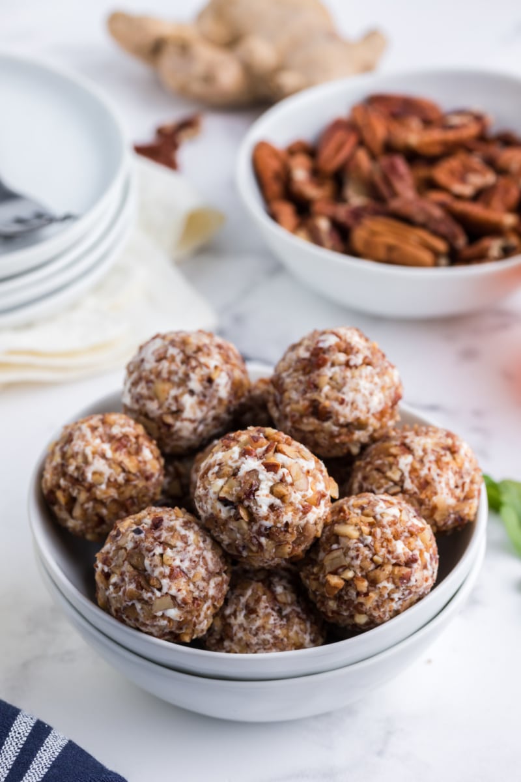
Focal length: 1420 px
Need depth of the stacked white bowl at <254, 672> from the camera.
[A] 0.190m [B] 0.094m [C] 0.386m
C
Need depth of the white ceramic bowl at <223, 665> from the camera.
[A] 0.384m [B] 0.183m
A
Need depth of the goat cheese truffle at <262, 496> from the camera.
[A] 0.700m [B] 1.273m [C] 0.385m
C
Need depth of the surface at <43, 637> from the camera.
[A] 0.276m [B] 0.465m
B
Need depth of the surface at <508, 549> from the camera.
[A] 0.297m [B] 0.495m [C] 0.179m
B
